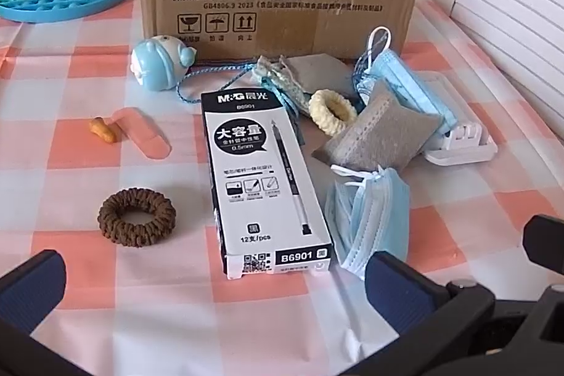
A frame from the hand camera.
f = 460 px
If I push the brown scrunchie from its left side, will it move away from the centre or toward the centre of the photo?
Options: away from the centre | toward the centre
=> toward the centre
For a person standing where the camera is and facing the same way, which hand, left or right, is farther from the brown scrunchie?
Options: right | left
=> right
